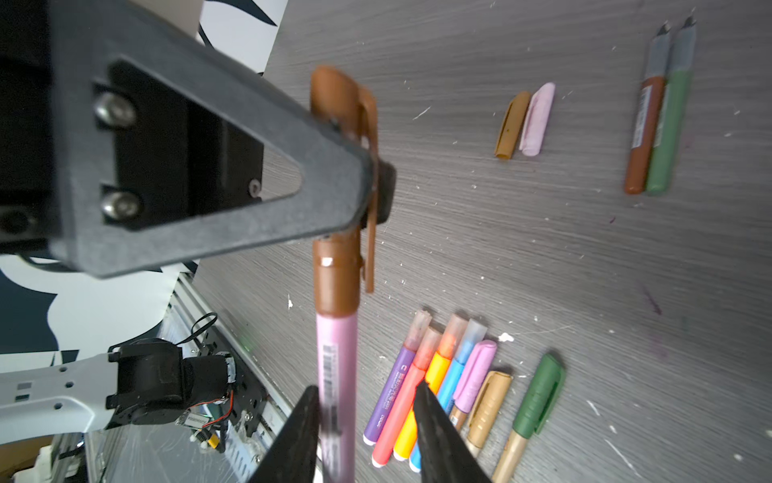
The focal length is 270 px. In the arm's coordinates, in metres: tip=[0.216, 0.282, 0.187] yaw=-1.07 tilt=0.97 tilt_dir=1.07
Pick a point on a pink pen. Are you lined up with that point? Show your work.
Pink pen: pixel (336, 368)
Where the gripper would land if lowered vertically: (367, 398)
Error right in the image ≈ 0.006 m (measured in the arm's xy plane; from this camera angle, the point appears left of the landing spot)
Error up in the image ≈ 0.011 m
Image right, in the arm's axes = (cos(yaw), sin(yaw)) = (cos(-1.07), sin(-1.07)) = (0.480, -0.877)
Image up, in the arm's axes = (-sin(yaw), cos(yaw)) = (0.877, 0.480)
Move = error right × image right + error up × image up = 0.006 × (0.480, -0.877) + 0.011 × (0.877, 0.480) = (0.013, 0.000) m
Target = tip + move = (0.216, 0.282) + (0.013, 0.000) = (0.229, 0.282) m
Length of the move = √(0.013² + 0.000²) = 0.013 m
Lined up (within 0.02 m)? 0.013 < 0.02, so yes
